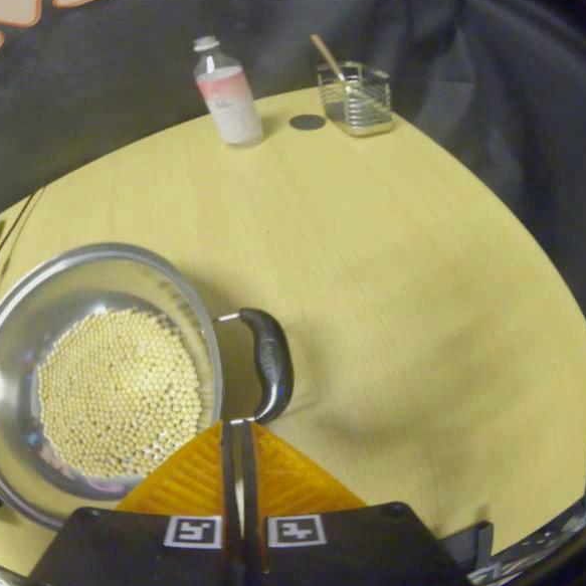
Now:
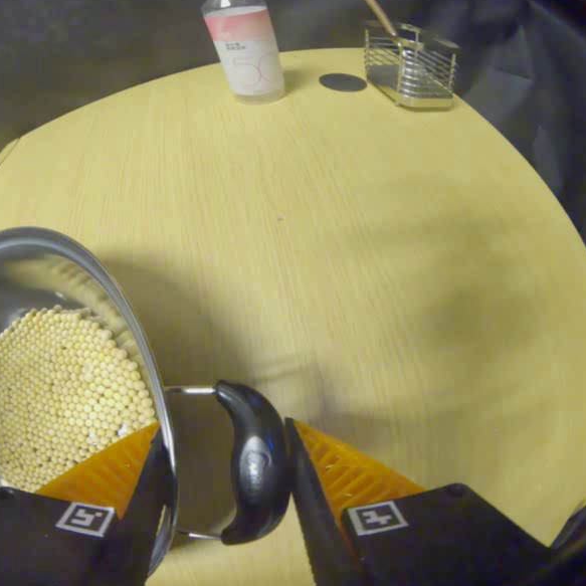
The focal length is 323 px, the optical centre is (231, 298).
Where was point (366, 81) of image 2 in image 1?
[325, 118]
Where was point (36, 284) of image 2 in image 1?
[100, 288]
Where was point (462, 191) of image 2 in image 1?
[405, 194]
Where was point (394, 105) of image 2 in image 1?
[347, 135]
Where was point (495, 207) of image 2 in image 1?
[433, 201]
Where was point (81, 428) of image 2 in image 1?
[137, 394]
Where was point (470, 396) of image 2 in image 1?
[430, 334]
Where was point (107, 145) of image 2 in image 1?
[130, 189]
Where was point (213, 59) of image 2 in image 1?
[205, 113]
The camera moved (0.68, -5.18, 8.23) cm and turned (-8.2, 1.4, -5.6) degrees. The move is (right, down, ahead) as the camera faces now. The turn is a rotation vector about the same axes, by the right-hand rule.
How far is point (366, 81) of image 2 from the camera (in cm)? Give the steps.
Same point in image 1: (325, 118)
Lens distortion: too large to triangulate
Estimated depth ≈ 27.6 cm
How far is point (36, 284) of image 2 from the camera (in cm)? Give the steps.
Same point in image 1: (100, 288)
Lens distortion: too large to triangulate
Estimated depth ≈ 21.7 cm
